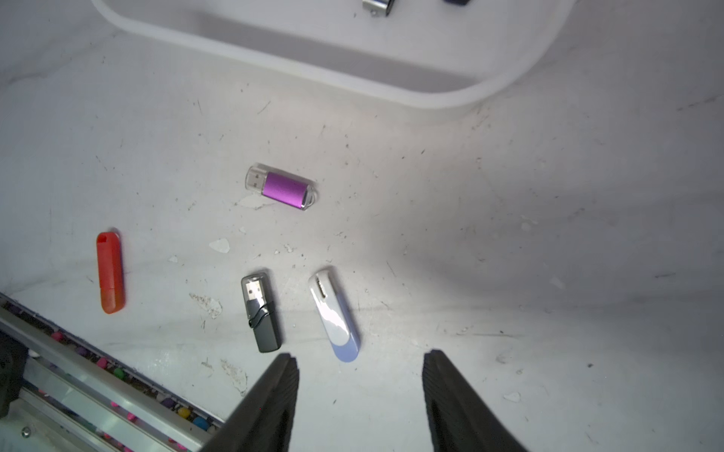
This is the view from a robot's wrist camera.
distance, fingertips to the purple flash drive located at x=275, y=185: 12.9 cm.
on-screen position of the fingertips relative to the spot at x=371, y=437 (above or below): Above.
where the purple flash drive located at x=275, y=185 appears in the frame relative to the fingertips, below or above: Above.
